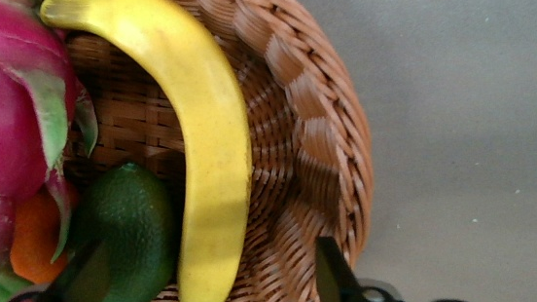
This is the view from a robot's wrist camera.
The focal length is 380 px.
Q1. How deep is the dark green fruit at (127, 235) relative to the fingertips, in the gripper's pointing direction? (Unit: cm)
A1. Roughly 3.4 centimetres

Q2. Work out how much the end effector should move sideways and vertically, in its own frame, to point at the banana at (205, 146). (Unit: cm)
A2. Left by 0.4 centimetres; up by 3.8 centimetres

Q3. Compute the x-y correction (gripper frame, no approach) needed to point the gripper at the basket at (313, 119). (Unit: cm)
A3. Right by 5.0 centimetres; up by 5.2 centimetres

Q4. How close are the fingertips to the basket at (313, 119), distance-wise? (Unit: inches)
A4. Roughly 3.1 inches

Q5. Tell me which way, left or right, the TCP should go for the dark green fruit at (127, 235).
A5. Left

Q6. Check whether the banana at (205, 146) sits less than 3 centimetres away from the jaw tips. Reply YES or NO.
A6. NO

